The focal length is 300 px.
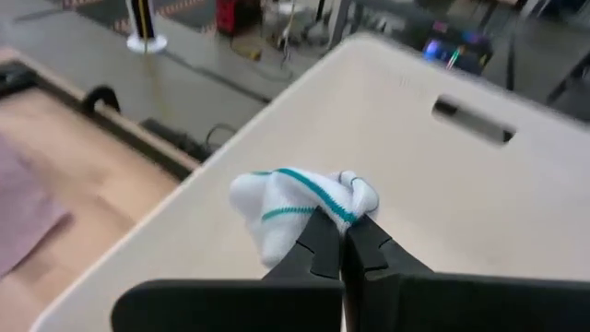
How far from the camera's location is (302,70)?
101.85 inches

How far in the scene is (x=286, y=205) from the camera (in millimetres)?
109

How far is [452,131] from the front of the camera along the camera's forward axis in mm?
324

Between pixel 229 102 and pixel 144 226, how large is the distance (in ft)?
6.651

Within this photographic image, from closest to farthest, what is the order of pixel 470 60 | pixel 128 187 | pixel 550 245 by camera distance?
pixel 550 245 → pixel 128 187 → pixel 470 60

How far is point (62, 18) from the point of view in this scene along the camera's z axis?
2.506 metres

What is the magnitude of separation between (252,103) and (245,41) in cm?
94.4

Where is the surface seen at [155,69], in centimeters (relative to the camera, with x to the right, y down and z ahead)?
(-108.3, -74.4, 224.2)

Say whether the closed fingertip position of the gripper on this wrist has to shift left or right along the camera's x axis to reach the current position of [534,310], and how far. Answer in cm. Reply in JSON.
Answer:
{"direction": "right", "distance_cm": 1.8}

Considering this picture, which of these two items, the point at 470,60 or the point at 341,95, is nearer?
the point at 341,95

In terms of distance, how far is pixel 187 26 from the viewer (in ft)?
9.192

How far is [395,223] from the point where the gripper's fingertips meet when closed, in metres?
0.342

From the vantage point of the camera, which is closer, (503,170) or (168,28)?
(503,170)

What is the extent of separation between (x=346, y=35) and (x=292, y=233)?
11.005 feet

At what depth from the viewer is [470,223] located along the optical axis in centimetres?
37.9

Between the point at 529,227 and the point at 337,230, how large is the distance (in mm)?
343

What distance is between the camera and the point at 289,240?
108 millimetres

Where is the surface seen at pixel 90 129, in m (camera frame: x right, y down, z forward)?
(-0.379, -0.071, 0.540)

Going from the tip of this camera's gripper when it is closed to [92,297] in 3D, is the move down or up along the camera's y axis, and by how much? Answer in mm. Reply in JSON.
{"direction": "down", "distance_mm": 59}

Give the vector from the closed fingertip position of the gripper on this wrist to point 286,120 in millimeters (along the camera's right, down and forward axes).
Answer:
(-22, -63, 172)

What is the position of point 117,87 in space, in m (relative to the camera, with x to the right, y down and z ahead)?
(-1.238, -0.553, 2.024)

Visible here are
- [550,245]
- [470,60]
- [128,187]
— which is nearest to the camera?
[550,245]

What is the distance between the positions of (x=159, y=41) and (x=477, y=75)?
2540 mm

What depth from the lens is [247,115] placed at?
205.4 centimetres

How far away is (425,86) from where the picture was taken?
1.021 ft

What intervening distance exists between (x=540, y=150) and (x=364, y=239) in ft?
0.986

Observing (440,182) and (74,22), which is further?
(74,22)
